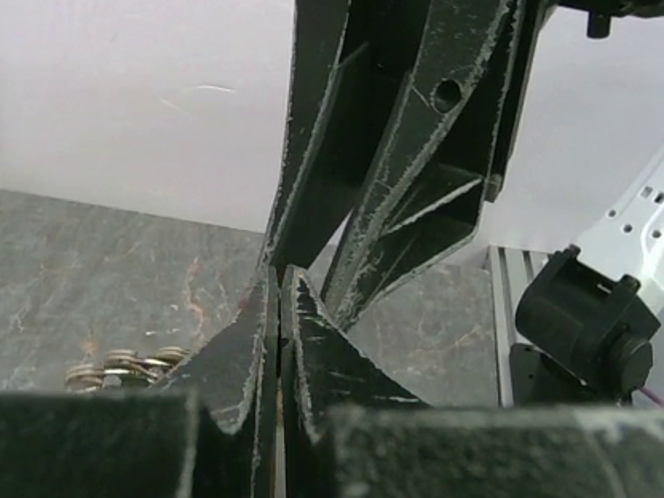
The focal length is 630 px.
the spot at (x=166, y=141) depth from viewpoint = 31.8 in
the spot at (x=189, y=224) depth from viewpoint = 31.2 in
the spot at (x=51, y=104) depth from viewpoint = 32.0 in
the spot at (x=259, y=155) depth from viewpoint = 31.3 in
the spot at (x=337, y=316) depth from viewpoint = 7.0 in
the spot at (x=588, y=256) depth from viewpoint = 18.0 in
